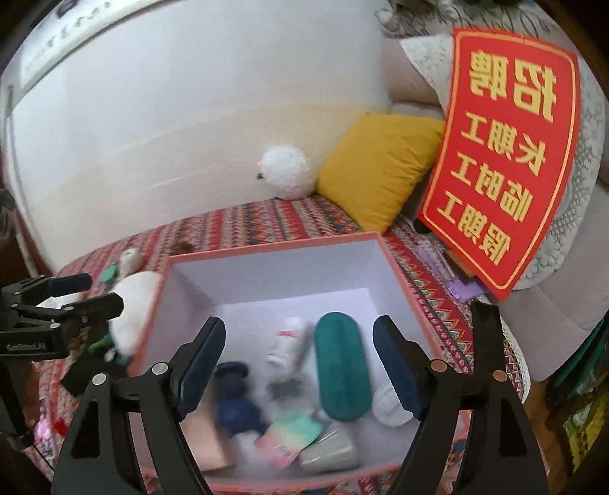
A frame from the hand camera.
Estimate the real-world distance between the white lid at 388,407 and the spot at pixel 250,156.
[A] 122.1 centimeters
[B] 196.8 centimeters
[C] 75.7 centimeters
C

How far back from the lens is the teal case at 343,366?
[A] 84.3 centimeters
[B] 16.6 centimeters
[C] 28.5 centimeters
[D] 49.0 centimeters
C

Can you tell if the white bottle at 287,343 is more than 62 centimeters away from the camera?
[A] Yes
[B] No
B

farther from camera: the spot at pixel 273,359 or the white lid at 388,407?
[A] the white lid at 388,407
[B] the spot at pixel 273,359
B

